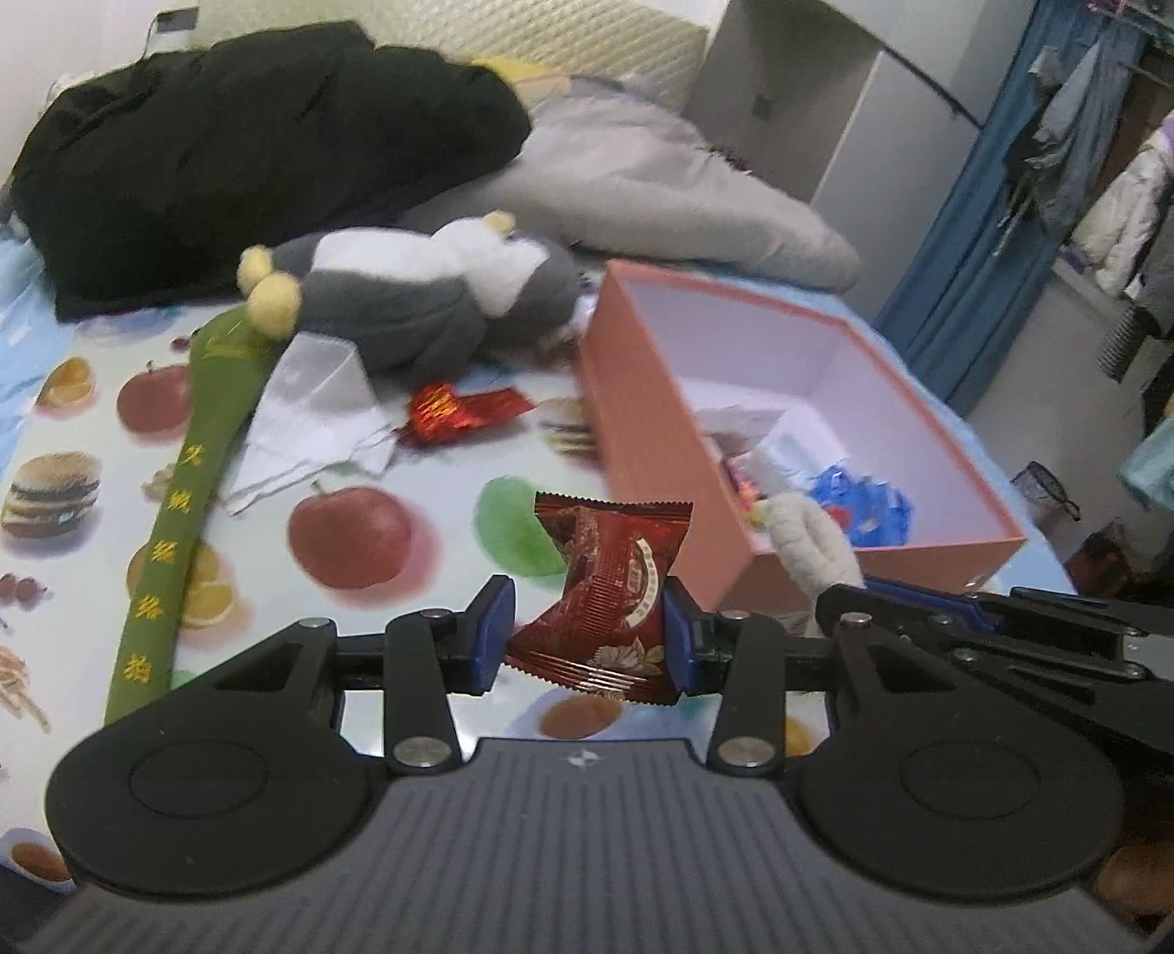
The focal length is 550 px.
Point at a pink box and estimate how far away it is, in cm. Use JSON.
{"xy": [703, 323], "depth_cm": 54.6}
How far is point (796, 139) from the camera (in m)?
1.75
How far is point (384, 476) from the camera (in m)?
0.38
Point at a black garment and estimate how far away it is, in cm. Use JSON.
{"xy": [161, 166], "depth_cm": 37.1}
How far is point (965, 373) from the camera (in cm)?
191.1
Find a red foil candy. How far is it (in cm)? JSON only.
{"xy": [442, 415], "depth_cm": 41.3}
